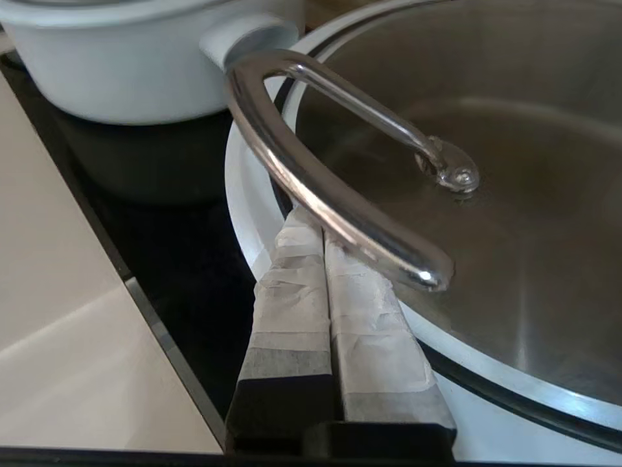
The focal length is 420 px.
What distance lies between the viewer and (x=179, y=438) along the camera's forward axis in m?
0.220

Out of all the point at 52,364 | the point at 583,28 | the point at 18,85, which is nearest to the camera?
the point at 52,364

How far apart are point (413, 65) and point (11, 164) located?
363 mm

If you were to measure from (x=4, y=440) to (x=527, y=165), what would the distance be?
1.249ft

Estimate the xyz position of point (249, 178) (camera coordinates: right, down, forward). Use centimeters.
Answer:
(-2.7, -2.4, 18.1)

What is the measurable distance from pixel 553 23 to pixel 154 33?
0.993 ft

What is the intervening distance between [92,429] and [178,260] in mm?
119

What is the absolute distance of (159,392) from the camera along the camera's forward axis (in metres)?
0.237

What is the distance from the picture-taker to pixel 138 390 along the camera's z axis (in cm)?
23.8

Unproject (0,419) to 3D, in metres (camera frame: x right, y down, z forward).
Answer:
(-0.178, 0.107, 0.227)

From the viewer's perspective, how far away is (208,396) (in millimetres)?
235

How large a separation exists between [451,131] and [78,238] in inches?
11.76

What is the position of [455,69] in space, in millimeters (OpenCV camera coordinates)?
(107, -121, 316)

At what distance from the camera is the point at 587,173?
30.8cm

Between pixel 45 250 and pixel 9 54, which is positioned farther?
pixel 9 54

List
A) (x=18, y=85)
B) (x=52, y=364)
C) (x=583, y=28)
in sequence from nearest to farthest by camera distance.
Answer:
(x=52, y=364)
(x=583, y=28)
(x=18, y=85)

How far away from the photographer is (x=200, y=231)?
12.43 inches

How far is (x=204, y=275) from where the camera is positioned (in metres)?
0.289

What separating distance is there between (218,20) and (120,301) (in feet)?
0.779

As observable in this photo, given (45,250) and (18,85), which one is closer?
(45,250)

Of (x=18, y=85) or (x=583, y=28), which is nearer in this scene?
(x=583, y=28)

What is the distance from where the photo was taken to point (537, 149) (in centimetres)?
32.1

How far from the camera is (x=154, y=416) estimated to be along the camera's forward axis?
22.8 cm
